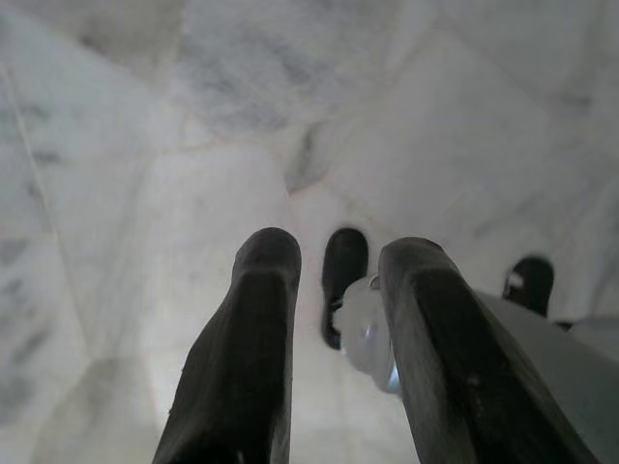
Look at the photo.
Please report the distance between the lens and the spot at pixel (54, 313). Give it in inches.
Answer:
24.5 inches.
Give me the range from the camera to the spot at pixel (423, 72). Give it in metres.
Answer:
0.604 metres.
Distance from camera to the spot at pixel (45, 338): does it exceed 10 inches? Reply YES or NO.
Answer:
YES.
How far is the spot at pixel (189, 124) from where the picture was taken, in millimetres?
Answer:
601 millimetres.
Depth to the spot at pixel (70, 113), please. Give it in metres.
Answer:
0.594 metres.
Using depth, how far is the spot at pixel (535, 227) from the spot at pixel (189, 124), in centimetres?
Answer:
58.3 centimetres.
